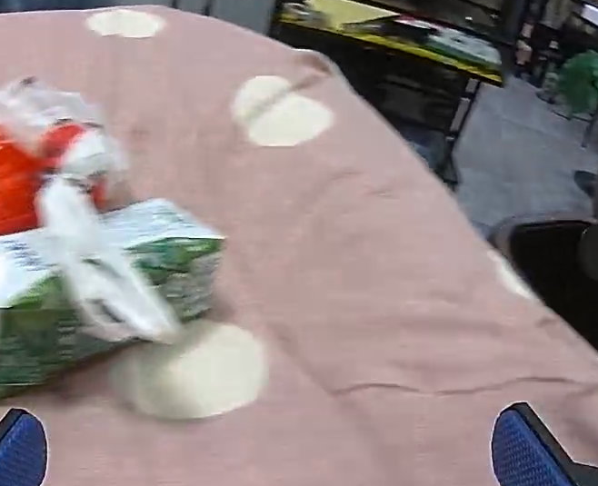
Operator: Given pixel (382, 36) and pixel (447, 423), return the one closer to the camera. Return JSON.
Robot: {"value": "pixel (447, 423)"}
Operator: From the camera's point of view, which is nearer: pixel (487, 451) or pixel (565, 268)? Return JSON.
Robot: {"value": "pixel (487, 451)"}
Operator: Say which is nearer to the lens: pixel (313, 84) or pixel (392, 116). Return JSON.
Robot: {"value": "pixel (313, 84)"}
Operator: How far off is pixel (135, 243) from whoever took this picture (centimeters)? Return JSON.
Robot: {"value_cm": 21.8}
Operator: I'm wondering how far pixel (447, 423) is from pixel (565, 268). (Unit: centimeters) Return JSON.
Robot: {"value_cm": 38.7}
